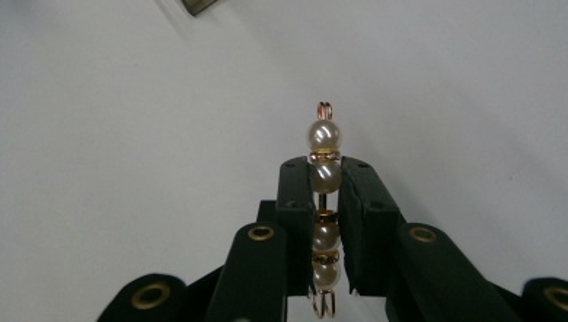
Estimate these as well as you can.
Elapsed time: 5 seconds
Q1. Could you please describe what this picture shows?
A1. A dark gripper is holding a small item with pearl-like beads and gold- or copper-coloured metal parts above a plain, pale surface.

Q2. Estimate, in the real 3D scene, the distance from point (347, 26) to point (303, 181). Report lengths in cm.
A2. 14.2

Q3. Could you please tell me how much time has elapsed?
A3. 5 seconds.

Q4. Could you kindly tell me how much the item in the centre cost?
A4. Sorry, the photo can't tell me that.

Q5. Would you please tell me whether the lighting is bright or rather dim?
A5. Rather dim.

